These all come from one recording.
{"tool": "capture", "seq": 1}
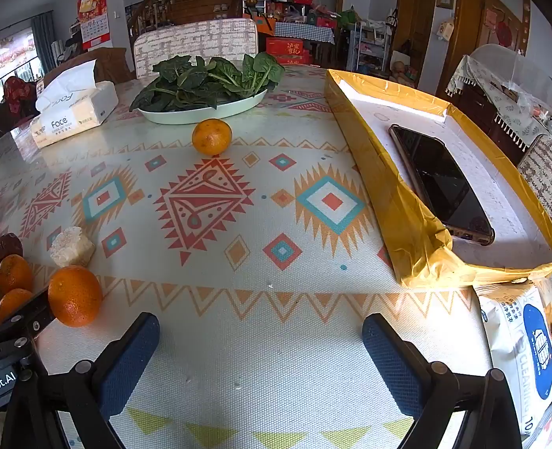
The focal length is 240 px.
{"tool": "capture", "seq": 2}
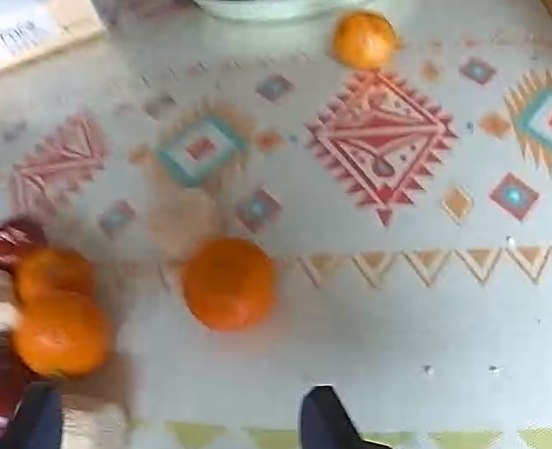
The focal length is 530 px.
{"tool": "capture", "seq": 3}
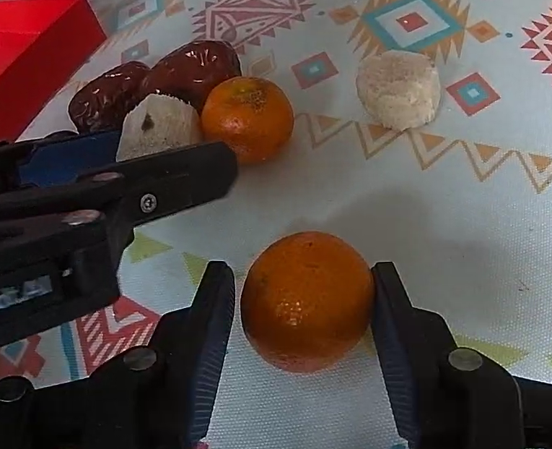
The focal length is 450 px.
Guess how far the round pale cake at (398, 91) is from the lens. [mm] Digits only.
147

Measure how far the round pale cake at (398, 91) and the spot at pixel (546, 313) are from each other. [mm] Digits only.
90

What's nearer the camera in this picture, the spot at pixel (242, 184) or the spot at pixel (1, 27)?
spot at pixel (242, 184)

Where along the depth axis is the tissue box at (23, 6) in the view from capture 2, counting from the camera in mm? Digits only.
363

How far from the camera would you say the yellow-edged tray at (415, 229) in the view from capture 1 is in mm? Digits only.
112

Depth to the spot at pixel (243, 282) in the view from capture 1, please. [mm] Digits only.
127

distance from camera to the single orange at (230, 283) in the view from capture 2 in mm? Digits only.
181

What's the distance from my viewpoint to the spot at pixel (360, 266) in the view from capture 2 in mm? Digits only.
206

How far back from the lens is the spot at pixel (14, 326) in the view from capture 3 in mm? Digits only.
69

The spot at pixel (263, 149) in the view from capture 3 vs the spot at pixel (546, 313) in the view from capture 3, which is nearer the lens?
spot at pixel (546, 313) in the view from capture 3

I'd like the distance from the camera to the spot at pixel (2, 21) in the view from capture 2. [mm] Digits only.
367

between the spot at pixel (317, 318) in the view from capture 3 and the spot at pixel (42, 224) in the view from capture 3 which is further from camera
spot at pixel (317, 318) in the view from capture 3

